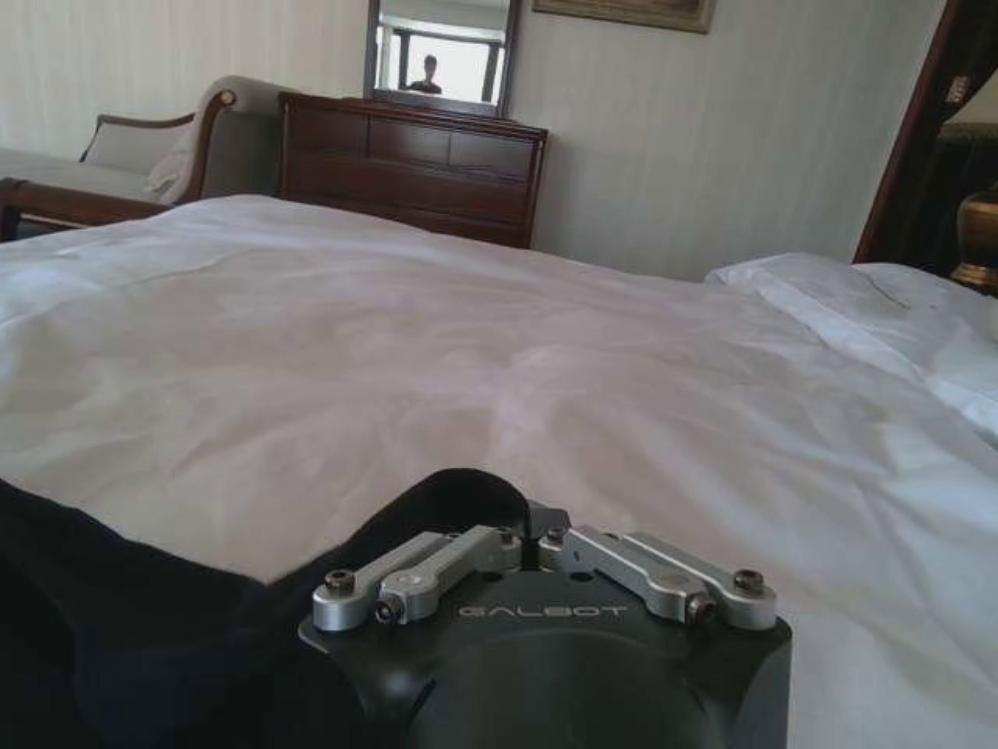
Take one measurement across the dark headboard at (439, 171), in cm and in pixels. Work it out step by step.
True size ≈ 112.3 cm
Edges: (284, 147), (536, 187)
Size in the image = √((536 − 284)² + (187 − 147)²) = 255 px
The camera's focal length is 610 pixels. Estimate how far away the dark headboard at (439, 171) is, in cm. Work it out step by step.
Depth = focal length × true size / size in the image = 610 × 112.3 / 255 = 268.6 cm
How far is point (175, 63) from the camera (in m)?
3.07
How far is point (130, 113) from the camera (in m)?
3.18
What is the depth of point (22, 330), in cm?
46.8
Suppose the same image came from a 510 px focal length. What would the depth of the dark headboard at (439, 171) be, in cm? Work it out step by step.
Depth = focal length × true size / size in the image = 510 × 112.3 / 255 = 224.6 cm
